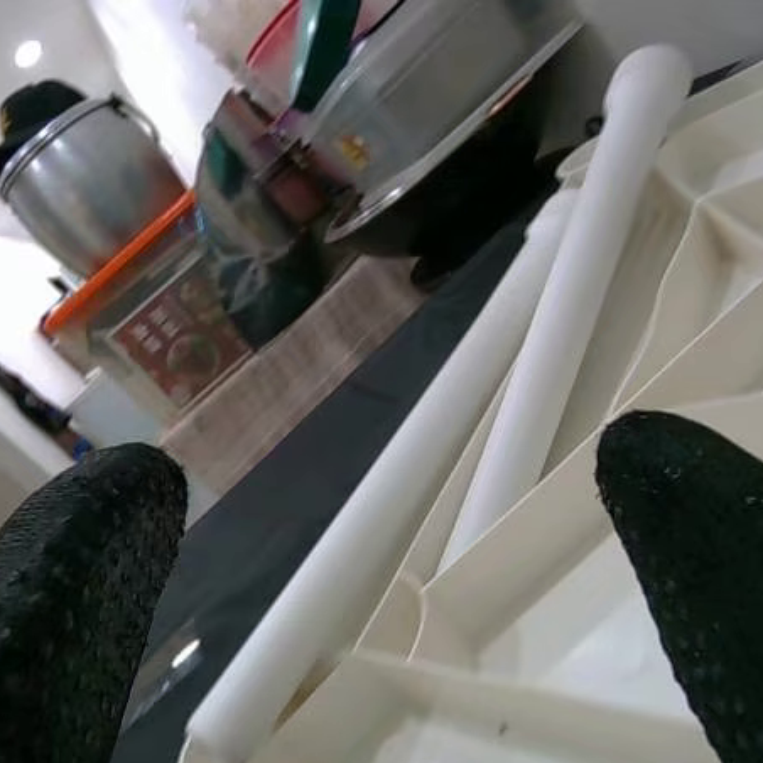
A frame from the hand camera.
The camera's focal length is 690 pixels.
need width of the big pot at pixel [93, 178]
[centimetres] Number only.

26.5

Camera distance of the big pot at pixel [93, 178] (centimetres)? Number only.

106.0

